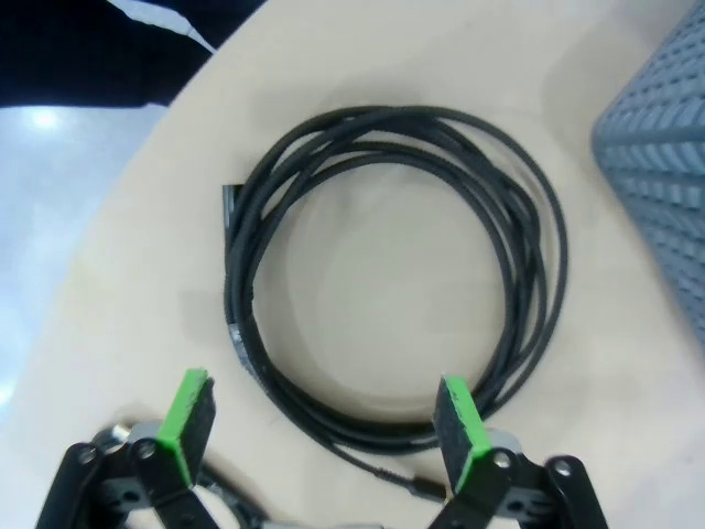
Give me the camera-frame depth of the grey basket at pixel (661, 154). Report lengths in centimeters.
Approximately 10.6cm
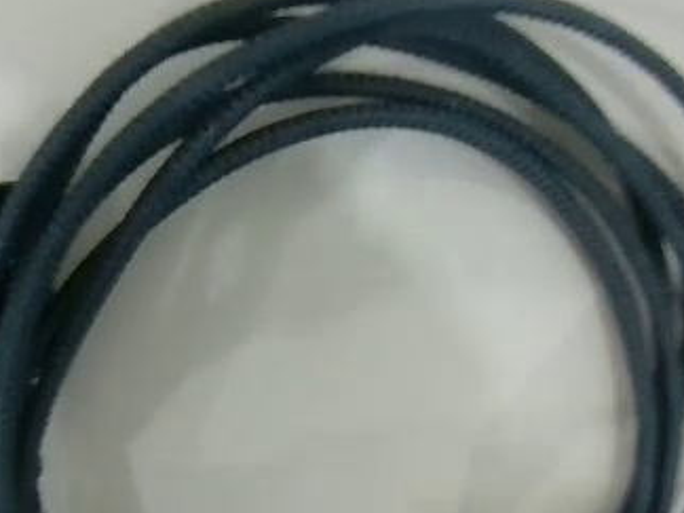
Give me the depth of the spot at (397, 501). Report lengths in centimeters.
Approximately 15.1cm
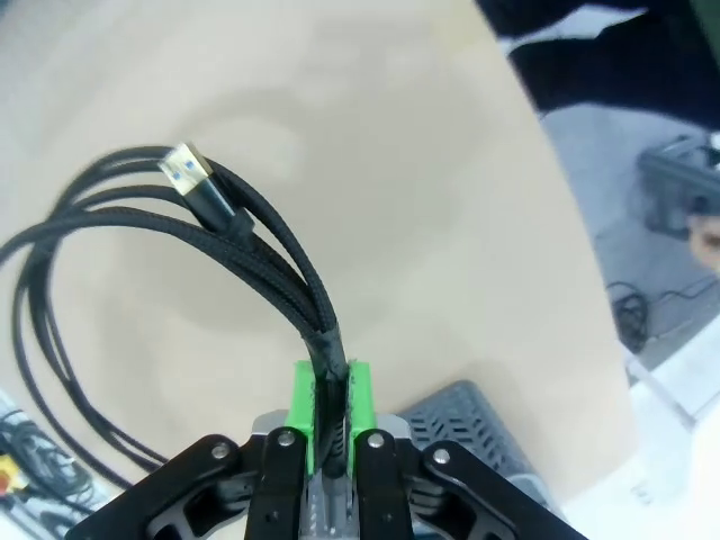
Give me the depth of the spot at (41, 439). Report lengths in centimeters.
Approximately 53.5cm
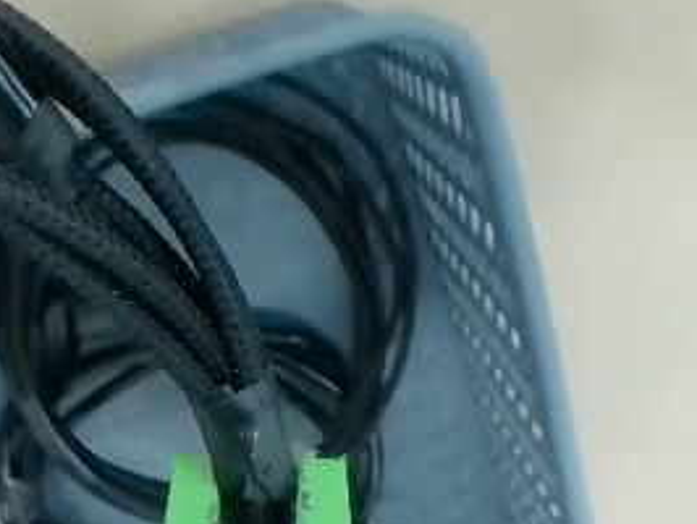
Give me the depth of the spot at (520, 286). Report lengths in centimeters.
Approximately 25.0cm
